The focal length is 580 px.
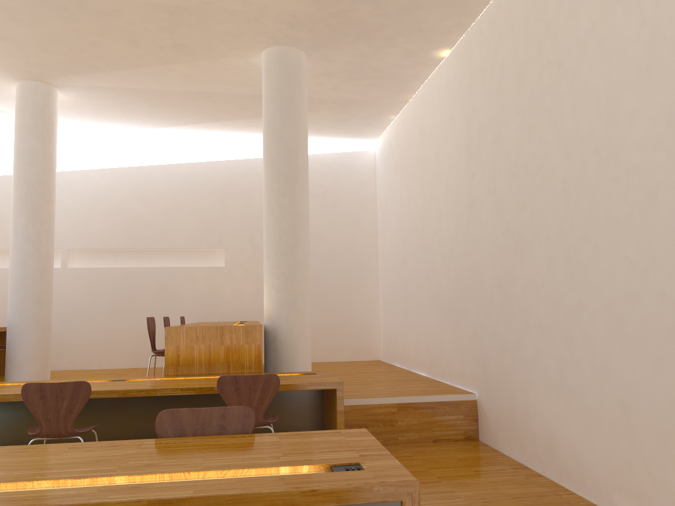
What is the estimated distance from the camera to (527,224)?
3982 millimetres

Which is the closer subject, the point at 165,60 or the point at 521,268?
the point at 521,268

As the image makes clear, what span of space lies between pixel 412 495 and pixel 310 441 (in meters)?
0.61

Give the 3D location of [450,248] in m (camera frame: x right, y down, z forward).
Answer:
(1.07, -0.05, 5.51)

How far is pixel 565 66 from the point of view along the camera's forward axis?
3483 mm

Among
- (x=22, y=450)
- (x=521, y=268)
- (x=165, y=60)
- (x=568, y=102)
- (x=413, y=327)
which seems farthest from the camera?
(x=413, y=327)

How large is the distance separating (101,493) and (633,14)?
120 inches

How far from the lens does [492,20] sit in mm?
4542

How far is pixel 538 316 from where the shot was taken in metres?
3.82

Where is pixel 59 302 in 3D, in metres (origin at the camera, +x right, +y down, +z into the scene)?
(-3.77, 0.68, 7.93)

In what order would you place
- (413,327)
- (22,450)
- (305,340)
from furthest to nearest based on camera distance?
(413,327)
(305,340)
(22,450)

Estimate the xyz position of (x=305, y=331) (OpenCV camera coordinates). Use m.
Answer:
(-0.29, 0.70, 5.22)

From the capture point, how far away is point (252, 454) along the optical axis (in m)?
1.93

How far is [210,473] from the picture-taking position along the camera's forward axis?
174cm

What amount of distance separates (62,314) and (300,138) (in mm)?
4633

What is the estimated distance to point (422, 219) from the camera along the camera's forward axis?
6.39 meters

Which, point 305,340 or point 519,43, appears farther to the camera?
point 305,340

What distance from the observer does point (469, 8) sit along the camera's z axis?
4.68 m

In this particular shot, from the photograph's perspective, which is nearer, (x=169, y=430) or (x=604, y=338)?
(x=169, y=430)

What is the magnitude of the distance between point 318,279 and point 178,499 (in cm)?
698

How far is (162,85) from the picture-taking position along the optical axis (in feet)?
21.1

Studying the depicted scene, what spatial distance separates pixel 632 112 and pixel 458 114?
8.20ft

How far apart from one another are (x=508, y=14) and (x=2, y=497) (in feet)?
13.7
